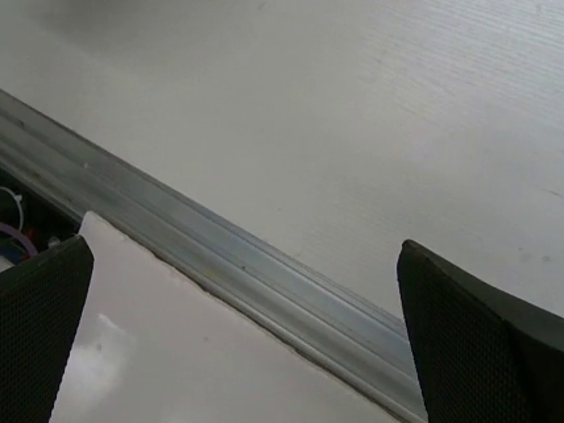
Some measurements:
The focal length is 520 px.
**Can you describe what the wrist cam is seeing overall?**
A metal rail runs diagonally across the view, with a pale flat surface above it and a glossy white panel below. Two dark textured gripper fingers come in from the lower left and lower right. A few small items are partly visible in a dark gap at the left edge.

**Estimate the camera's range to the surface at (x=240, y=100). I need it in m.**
roughly 0.495 m

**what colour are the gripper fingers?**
They're black.

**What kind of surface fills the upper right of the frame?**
It's a flat, pale surface with a faint streaky grain.

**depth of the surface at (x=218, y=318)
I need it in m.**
roughly 0.532 m

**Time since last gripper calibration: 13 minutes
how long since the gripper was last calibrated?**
It was last calibrated 13 minutes ago.

